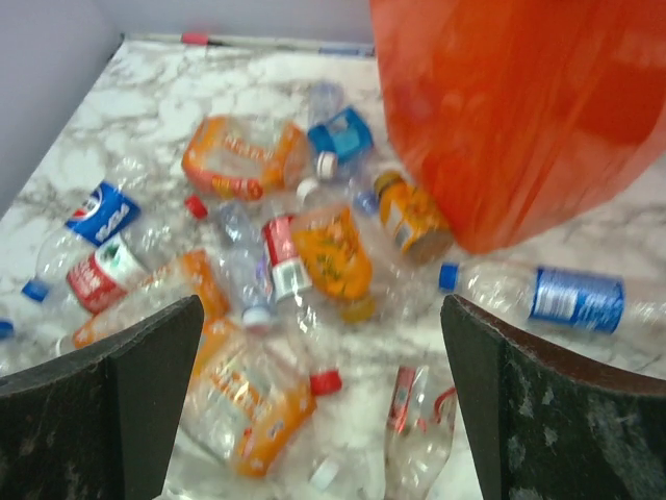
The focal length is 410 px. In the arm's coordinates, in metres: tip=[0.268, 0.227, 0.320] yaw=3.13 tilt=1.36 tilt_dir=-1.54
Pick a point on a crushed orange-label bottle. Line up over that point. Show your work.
Crushed orange-label bottle: pixel (245, 400)
Going straight down, the gripper lands at: (387, 409)
Offset right in the picture ≈ -0.128 m
Offset up in the picture ≈ 0.005 m
Picture right, in the arm's axes = (cos(yaw), sin(yaw)) = (cos(3.13), sin(3.13)) = (-1.000, 0.012)
Picture up, in the arm's axes = (-sin(yaw), cos(yaw)) = (-0.012, -1.000)
Move = offset right × picture right + offset up × picture up = -0.128 × (-1.000, 0.012) + 0.005 × (-0.012, -1.000) = (0.128, -0.007) m
Goal = tip + move = (0.268, 0.227) + (0.128, -0.007) = (0.396, 0.220) m
Length of the move = √(0.128² + (-0.007)²) = 0.128 m
Lined up already (within 0.02 m)? 0.128 ≥ 0.02, so no
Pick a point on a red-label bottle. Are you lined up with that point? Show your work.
Red-label bottle: pixel (421, 418)
Going straight down, the gripper lands at: (387, 409)
Offset right in the picture ≈ 0.034 m
Offset up in the picture ≈ -0.013 m
Picture right, in the arm's axes = (cos(yaw), sin(yaw)) = (cos(3.13), sin(3.13)) = (-1.000, 0.012)
Picture up, in the arm's axes = (-sin(yaw), cos(yaw)) = (-0.012, -1.000)
Move = offset right × picture right + offset up × picture up = 0.034 × (-1.000, 0.012) + (-0.013) × (-0.012, -1.000) = (-0.034, 0.013) m
Goal = tip + move = (0.268, 0.227) + (-0.034, 0.013) = (0.234, 0.240) m
Length of the move = √((-0.034)² + 0.013²) = 0.036 m
Lined up (within 0.02 m)? 0.036 ≥ 0.02, so no
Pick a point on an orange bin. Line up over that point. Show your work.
Orange bin: pixel (520, 104)
Going straight down, the gripper lands at: (387, 409)
Offset right in the picture ≈ 0.113 m
Offset up in the picture ≈ 0.147 m
Picture right, in the arm's axes = (cos(yaw), sin(yaw)) = (cos(3.13), sin(3.13)) = (-1.000, 0.012)
Picture up, in the arm's axes = (-sin(yaw), cos(yaw)) = (-0.012, -1.000)
Move = offset right × picture right + offset up × picture up = 0.113 × (-1.000, 0.012) + 0.147 × (-0.012, -1.000) = (-0.115, -0.146) m
Goal = tip + move = (0.268, 0.227) + (-0.115, -0.146) = (0.153, 0.081) m
Length of the move = √((-0.115)² + (-0.146)²) = 0.186 m
Lined up already (within 0.02 m)? 0.186 ≥ 0.02, so no
